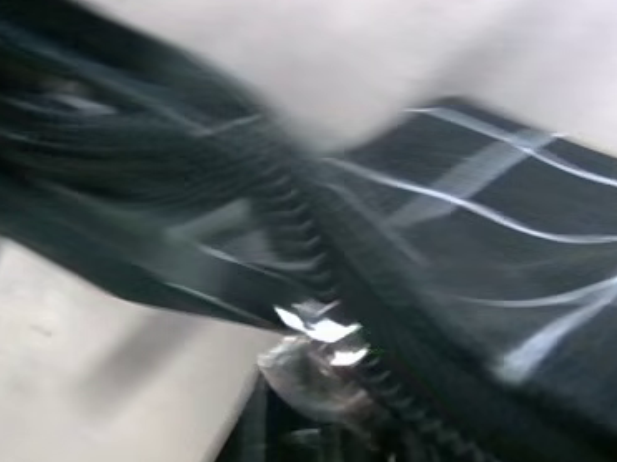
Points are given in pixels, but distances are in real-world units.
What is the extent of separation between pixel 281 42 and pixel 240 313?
12.0 centimetres

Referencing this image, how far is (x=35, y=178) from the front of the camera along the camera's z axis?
3.78 inches

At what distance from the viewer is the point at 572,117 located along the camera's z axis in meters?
0.157

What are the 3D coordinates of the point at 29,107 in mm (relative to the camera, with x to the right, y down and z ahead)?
(-41, -18, 97)

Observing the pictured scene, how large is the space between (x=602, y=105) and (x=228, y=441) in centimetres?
13.0

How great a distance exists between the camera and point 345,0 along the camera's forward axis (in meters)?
0.187

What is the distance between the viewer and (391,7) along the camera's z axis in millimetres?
182

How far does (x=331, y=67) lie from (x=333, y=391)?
12.4 centimetres

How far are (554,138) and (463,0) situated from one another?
0.059m

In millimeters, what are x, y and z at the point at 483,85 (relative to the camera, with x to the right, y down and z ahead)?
(43, -35, 166)

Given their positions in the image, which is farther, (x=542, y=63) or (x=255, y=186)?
(x=542, y=63)

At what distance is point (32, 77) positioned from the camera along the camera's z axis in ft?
0.319

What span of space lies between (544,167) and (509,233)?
0.90 inches

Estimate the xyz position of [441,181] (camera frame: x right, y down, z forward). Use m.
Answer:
(0.026, -0.009, 0.130)

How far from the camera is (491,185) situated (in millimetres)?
128

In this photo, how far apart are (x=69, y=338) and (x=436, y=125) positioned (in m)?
0.094

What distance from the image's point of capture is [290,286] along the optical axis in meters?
0.076

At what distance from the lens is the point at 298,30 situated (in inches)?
7.27

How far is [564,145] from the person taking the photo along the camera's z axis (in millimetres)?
135
